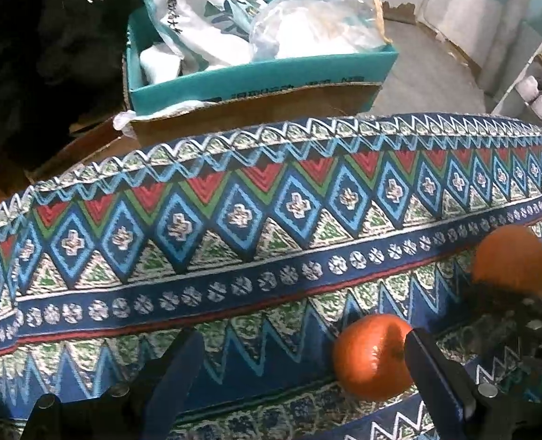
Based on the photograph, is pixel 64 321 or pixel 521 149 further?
pixel 521 149

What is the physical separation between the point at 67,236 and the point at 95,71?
0.395 metres

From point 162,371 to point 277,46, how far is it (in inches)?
14.50

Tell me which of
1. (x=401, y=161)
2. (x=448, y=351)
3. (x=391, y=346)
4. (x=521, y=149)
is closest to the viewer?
(x=391, y=346)

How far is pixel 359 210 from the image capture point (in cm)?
18.5

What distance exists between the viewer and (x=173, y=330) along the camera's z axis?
0.464ft

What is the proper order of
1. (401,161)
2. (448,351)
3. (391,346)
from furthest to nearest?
(401,161) > (448,351) > (391,346)

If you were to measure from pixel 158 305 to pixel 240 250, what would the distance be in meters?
0.057

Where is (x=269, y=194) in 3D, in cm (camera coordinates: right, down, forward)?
(-0.1, -1.6, 18.0)

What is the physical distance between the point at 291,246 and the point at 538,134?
355 millimetres

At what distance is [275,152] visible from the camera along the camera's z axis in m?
0.184

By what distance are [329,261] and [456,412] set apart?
122 mm

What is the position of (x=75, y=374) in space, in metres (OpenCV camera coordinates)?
(-0.109, 0.077, 0.112)

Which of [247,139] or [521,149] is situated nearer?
[247,139]

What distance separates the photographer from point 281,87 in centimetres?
32.5

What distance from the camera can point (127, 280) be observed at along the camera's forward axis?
0.486 feet

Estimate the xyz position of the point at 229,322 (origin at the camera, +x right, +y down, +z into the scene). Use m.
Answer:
(-0.024, 0.055, 0.149)

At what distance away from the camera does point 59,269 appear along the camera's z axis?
0.445ft

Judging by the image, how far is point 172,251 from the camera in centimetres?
16.0

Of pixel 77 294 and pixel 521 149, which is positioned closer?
pixel 77 294

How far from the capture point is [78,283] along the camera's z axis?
0.137 metres

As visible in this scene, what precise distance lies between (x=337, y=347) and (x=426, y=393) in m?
0.059

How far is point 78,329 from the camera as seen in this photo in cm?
12.5
